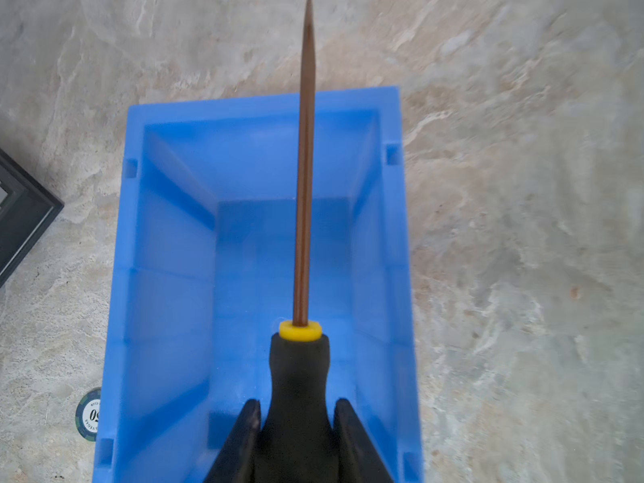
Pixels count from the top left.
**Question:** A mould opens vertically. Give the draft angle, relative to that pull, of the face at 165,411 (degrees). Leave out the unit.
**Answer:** 1

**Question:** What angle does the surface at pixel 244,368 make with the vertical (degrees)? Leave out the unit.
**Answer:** 87

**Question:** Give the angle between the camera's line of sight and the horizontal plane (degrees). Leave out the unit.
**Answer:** 79

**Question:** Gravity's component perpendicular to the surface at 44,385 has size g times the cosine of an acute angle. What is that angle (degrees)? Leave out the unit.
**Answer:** 0

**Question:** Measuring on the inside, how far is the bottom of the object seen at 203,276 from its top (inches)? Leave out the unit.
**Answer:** 4.3

